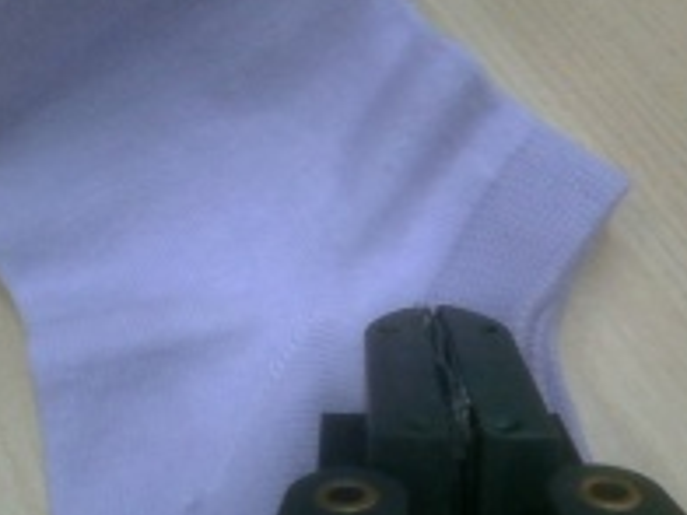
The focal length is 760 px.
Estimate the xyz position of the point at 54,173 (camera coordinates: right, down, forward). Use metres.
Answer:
(-0.043, -0.012, 0.117)

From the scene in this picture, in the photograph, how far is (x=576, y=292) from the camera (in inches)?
4.70

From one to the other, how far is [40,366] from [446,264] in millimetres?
61

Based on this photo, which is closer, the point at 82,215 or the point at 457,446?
the point at 457,446

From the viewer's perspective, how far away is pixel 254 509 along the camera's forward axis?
0.307 ft

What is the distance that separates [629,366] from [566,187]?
30 mm

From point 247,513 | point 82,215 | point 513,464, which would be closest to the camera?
point 513,464

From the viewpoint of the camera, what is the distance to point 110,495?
9.8 cm

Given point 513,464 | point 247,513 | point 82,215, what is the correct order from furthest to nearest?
point 82,215, point 247,513, point 513,464

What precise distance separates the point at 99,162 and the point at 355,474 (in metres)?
0.07

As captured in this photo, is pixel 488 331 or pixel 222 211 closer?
pixel 488 331

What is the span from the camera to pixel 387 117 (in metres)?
0.12

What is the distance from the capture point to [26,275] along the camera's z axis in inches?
4.55

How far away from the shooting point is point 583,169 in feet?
0.42

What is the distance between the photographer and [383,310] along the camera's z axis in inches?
4.00

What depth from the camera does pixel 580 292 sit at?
0.392 ft

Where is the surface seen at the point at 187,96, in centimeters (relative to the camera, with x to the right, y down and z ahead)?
(-2.4, -2.4, 11.9)

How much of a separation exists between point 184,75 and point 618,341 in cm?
7.9

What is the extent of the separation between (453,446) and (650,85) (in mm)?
96

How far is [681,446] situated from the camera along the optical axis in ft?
0.36

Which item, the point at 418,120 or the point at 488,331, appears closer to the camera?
the point at 488,331

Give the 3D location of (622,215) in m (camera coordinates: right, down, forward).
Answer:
(0.047, -0.007, 0.128)
